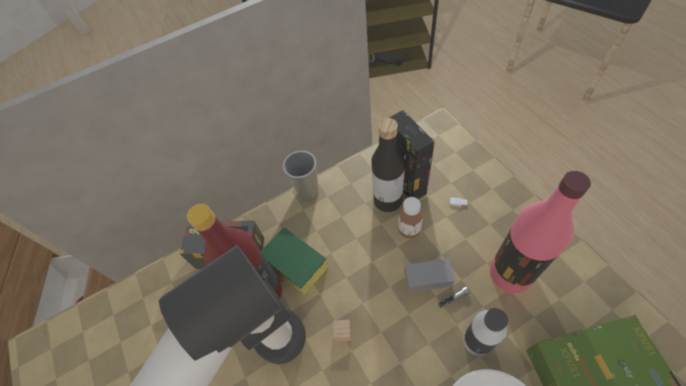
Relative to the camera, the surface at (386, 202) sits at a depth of thirty-one inches.
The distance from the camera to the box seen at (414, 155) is twenty-seven inches.
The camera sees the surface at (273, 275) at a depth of twenty-eight inches.
